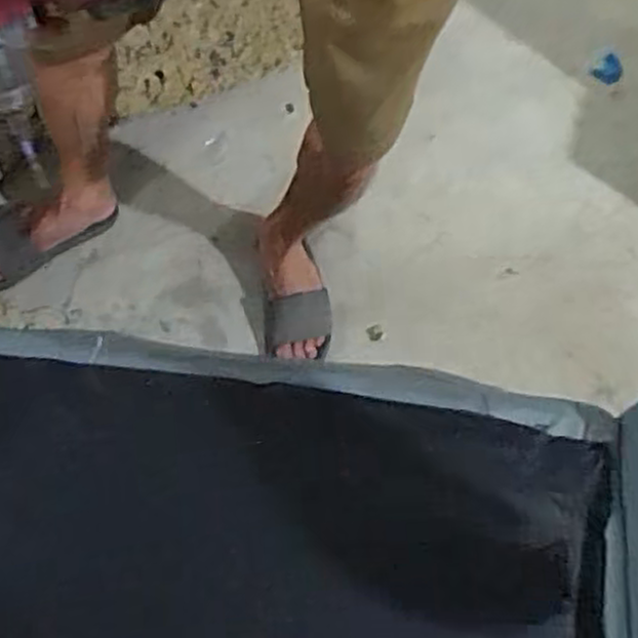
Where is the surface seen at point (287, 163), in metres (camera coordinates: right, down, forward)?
(-0.062, -0.275, 1.351)

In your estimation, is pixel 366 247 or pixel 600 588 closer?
pixel 600 588

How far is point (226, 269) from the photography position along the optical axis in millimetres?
1248

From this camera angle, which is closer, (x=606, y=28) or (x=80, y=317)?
(x=80, y=317)

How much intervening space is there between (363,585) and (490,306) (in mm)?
769

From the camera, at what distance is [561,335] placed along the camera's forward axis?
4.224 ft

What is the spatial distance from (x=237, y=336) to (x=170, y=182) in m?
0.292

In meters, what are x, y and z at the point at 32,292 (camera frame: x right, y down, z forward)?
(-0.459, -0.041, 1.164)

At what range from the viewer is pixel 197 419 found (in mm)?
603

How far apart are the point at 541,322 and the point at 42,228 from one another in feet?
2.670

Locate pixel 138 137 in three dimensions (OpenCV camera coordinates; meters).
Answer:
(-0.310, -0.307, 1.261)

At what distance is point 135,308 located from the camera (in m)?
1.206

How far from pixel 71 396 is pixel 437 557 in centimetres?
31.1

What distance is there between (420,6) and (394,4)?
0.073ft

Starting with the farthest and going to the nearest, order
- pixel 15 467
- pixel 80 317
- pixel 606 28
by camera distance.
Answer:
pixel 606 28 > pixel 80 317 > pixel 15 467

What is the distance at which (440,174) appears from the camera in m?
1.364

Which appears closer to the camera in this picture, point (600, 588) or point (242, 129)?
point (600, 588)

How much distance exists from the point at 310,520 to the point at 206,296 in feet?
2.225

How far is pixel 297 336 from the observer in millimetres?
1211

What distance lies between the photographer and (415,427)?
622 millimetres

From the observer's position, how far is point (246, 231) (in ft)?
4.244

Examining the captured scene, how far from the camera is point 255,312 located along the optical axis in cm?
123.5

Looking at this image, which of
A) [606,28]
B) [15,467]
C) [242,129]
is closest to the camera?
[15,467]
